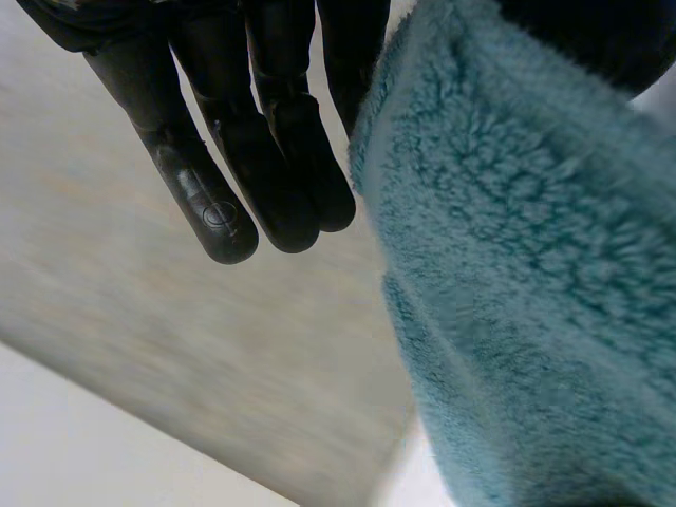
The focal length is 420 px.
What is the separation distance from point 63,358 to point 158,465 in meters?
0.203

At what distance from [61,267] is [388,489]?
20.92 inches

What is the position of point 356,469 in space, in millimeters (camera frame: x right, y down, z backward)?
(25, 304, -589)

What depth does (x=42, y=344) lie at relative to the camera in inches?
21.78

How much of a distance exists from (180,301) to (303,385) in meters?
0.207

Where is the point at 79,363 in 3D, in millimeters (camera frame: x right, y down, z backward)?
(-351, 145, -557)

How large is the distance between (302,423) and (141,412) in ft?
0.728

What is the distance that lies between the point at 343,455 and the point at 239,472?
0.147 m

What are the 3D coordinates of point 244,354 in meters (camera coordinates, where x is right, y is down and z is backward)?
(-0.131, 0.135, -0.576)

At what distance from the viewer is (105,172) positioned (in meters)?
0.560

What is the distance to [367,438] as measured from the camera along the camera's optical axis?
590 millimetres

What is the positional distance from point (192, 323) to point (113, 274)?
0.126 metres

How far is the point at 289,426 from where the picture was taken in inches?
22.88

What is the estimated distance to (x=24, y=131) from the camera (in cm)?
55.1

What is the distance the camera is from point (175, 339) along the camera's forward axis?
56.8cm

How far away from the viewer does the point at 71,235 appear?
1.826 feet

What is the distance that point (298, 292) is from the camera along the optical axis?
583mm

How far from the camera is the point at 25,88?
21.69 inches
